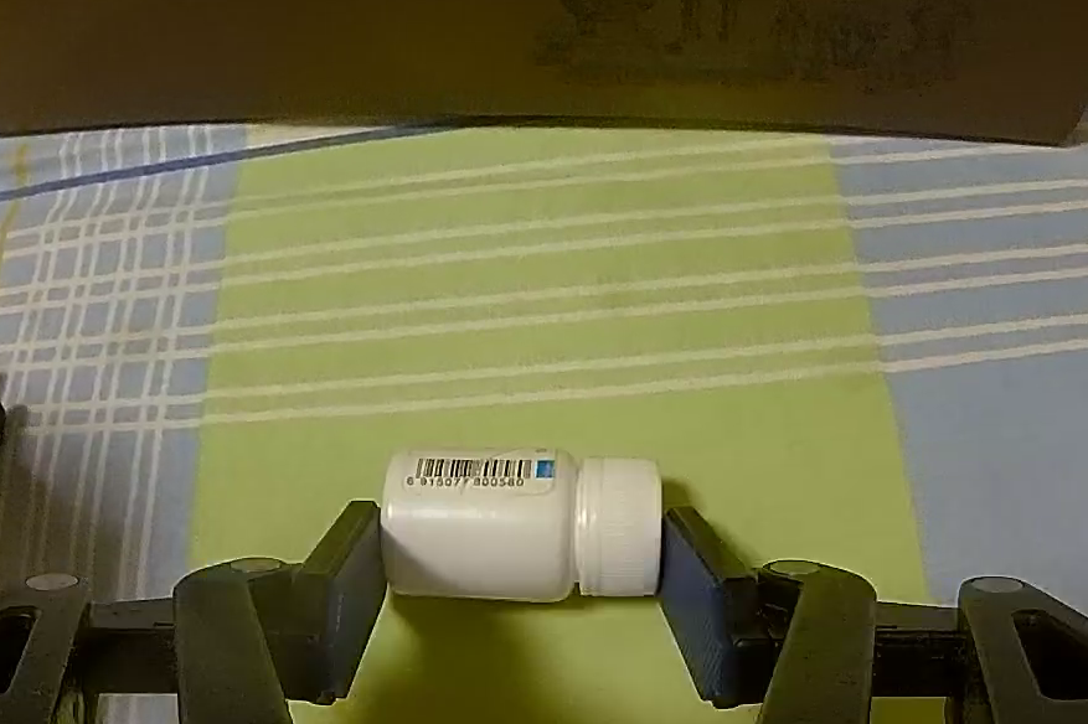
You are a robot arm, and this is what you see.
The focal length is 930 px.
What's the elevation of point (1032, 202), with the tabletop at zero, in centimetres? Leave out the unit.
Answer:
0
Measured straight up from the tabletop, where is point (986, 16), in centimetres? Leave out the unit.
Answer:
4
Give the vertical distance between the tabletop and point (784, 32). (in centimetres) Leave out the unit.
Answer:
3
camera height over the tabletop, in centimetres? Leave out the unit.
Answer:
17
